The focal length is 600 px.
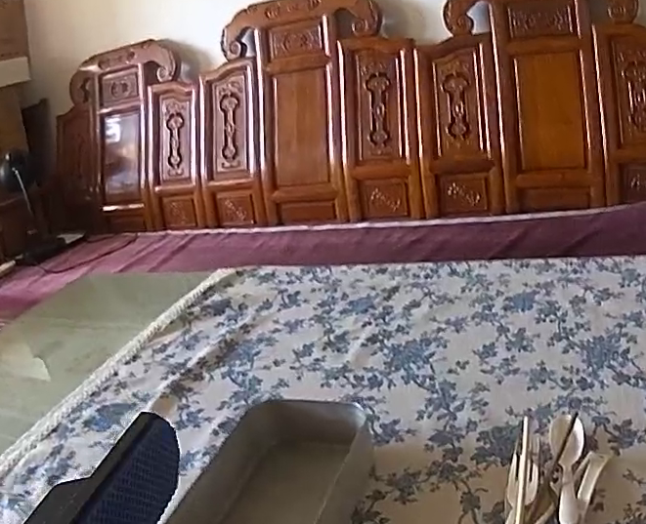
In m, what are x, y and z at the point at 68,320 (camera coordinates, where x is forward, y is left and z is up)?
(1.031, 0.468, -0.106)

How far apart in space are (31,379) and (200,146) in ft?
3.889

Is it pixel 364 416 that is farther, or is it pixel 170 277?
pixel 170 277

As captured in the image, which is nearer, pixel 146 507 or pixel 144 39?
pixel 146 507

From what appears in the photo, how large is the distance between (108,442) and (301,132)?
49.30 inches

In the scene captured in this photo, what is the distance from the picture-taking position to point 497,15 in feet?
4.750

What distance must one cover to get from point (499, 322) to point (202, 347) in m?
0.411

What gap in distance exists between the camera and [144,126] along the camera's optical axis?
6.472ft

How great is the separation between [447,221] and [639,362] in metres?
0.966

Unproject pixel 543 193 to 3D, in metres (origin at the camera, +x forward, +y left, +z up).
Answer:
(1.474, -0.566, 0.178)

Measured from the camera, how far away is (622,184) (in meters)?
1.386

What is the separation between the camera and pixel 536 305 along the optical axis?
769mm

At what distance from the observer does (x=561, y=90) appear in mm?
1417

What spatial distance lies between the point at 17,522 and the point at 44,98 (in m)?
2.090

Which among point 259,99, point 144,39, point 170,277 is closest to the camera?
point 170,277

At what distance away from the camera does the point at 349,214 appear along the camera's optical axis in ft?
5.588

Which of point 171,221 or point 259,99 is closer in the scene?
point 259,99

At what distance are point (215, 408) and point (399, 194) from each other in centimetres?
107.2

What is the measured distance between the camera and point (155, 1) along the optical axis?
1.876m

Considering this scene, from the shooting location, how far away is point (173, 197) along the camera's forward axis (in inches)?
76.74

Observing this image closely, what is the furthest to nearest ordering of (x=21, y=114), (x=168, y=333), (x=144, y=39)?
(x=21, y=114)
(x=144, y=39)
(x=168, y=333)

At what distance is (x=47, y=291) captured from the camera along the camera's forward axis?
5.054ft

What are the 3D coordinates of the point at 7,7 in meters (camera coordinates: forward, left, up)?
(2.041, 1.318, 0.998)
